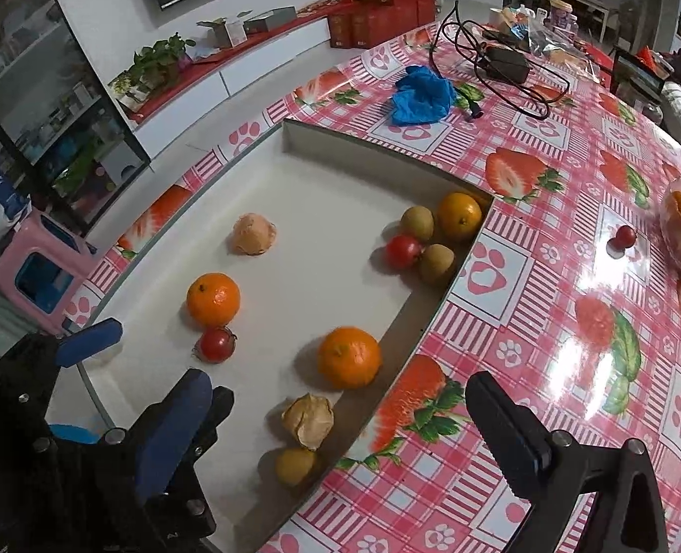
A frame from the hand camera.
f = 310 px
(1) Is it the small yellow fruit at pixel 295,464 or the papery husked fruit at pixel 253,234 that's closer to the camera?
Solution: the small yellow fruit
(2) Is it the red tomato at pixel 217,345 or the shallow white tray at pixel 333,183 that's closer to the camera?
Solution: the red tomato
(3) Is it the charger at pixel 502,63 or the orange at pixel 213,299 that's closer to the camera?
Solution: the orange
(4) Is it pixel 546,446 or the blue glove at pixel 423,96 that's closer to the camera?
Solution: pixel 546,446
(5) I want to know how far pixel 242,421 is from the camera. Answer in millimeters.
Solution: 170 mm
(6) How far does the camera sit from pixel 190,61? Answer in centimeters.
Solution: 119.2 cm
